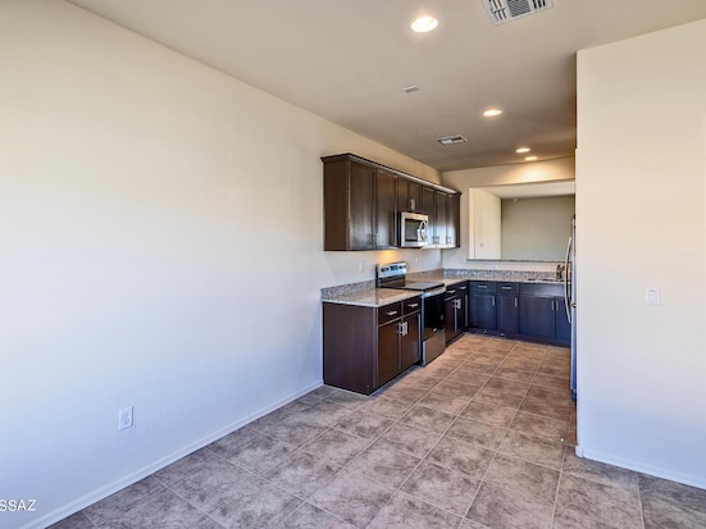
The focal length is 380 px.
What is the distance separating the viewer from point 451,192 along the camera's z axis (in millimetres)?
6278

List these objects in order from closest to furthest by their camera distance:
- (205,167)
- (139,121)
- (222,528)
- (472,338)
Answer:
(222,528) < (139,121) < (205,167) < (472,338)

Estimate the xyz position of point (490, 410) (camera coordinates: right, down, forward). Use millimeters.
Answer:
(1213, 1300, 3403)

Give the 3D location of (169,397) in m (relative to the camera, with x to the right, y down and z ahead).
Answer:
(-1.25, 0.91, 2.52)

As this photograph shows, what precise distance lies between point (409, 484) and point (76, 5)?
11.0ft

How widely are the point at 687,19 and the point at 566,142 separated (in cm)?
270

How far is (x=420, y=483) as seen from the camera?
234cm

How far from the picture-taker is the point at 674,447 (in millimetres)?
2413

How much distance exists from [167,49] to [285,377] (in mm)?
2742

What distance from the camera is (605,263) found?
257 cm

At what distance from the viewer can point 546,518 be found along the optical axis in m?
2.06

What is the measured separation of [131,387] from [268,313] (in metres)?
1.22

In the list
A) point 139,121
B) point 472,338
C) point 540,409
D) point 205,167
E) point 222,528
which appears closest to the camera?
point 222,528

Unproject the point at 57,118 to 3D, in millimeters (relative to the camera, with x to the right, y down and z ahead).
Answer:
(-1576, -776, 1942)

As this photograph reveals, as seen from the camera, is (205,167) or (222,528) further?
(205,167)

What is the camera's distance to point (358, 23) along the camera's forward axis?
2.25 meters

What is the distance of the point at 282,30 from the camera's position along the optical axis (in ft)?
7.52

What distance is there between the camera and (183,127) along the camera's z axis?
2.57 meters

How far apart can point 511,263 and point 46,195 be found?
20.4ft

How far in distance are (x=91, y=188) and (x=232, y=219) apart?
1.01m

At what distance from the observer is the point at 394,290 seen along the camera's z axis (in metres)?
4.59

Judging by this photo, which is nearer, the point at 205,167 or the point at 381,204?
the point at 205,167

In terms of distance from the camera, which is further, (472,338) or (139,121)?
(472,338)
